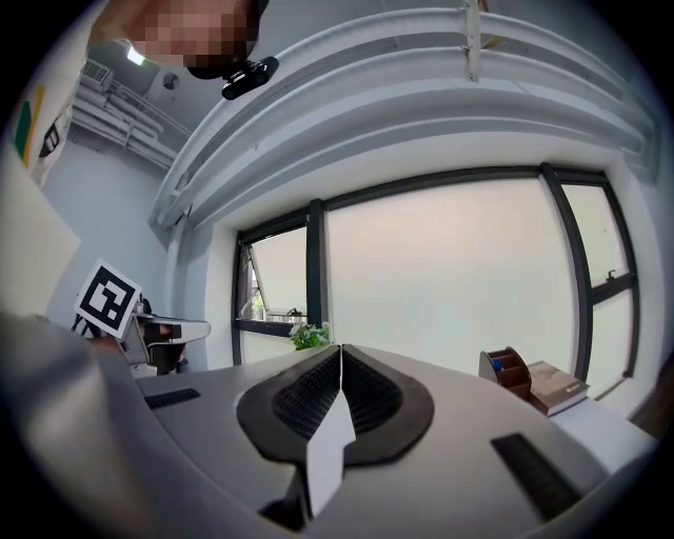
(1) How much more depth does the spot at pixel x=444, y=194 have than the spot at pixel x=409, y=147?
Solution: The gap is 0.175 meters.
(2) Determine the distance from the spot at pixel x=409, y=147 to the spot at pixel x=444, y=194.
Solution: It's about 0.375 meters.
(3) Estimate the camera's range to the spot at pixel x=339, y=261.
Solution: Its depth is about 1.017 meters.
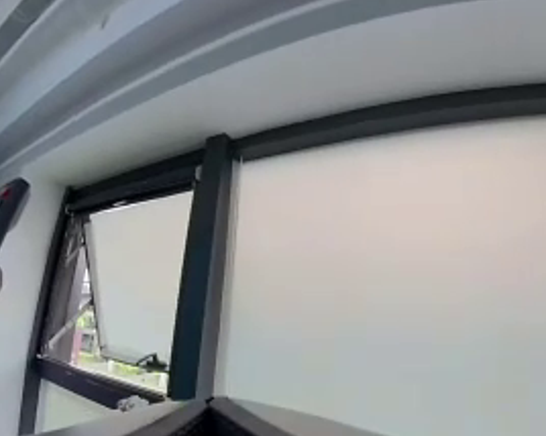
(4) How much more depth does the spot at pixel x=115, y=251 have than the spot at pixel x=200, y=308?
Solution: The gap is 0.505 meters.
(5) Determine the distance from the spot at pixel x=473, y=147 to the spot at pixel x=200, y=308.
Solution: It's about 0.860 meters.
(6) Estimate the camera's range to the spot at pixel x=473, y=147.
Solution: Its depth is about 0.794 meters.
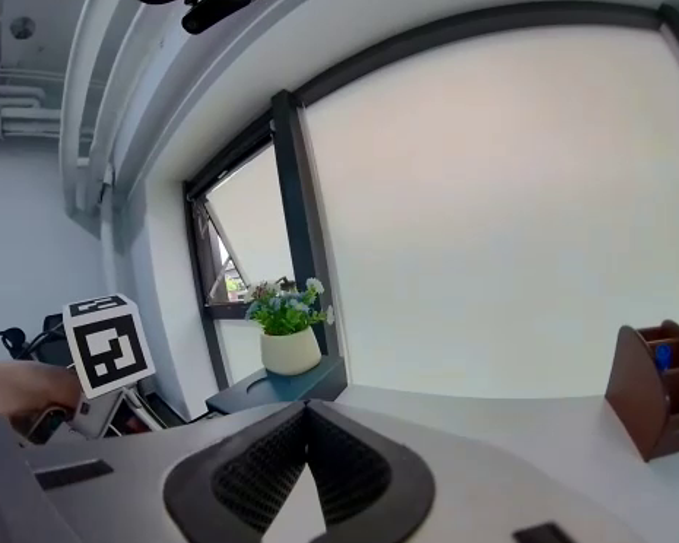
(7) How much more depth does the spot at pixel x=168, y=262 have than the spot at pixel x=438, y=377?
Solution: The gap is 0.416 meters.
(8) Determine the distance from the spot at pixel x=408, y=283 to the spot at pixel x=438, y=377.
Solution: It's about 0.335 meters.
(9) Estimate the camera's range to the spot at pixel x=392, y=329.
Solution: Its depth is about 0.751 meters.
